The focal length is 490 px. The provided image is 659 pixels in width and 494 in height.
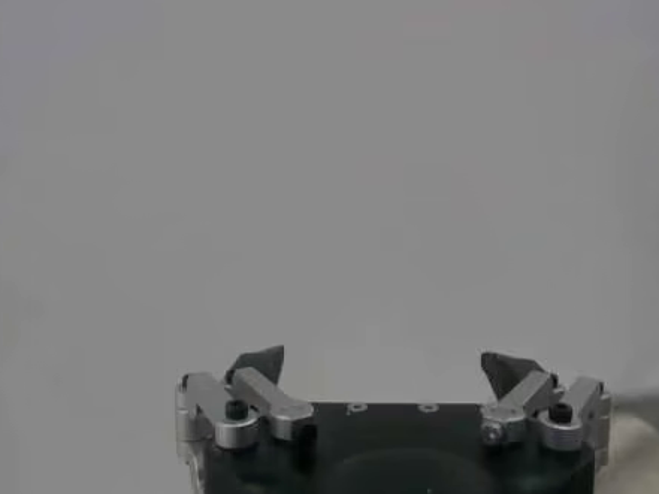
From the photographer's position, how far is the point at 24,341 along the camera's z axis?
19.24 inches

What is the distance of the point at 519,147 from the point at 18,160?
1.873ft

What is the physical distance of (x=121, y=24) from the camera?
50.8 centimetres

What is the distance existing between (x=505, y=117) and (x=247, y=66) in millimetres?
331

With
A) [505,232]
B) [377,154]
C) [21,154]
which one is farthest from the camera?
[505,232]

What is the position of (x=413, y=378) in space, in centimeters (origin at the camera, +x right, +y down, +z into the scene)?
(10.4, 16.2, 60.3)

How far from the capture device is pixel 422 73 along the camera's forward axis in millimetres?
593

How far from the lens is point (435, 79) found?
0.60 m

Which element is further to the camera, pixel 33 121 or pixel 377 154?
pixel 377 154

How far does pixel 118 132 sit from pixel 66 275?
15.2cm

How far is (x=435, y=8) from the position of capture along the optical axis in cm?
59.7

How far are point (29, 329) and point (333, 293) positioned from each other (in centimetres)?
30.7

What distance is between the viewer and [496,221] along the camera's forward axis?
629 millimetres

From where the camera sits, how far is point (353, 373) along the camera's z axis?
58.0cm

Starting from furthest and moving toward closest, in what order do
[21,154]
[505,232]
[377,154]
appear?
[505,232], [377,154], [21,154]

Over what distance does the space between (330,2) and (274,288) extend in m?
0.34

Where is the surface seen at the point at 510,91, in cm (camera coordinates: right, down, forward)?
(23.7, -20.3, 62.7)

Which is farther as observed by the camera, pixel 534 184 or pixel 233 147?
pixel 534 184

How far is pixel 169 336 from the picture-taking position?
0.52 meters

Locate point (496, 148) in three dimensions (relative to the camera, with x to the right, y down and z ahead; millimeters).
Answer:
(218, -128, 625)

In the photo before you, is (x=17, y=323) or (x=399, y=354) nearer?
(x=17, y=323)

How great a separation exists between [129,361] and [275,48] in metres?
0.37

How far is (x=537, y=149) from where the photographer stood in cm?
64.0
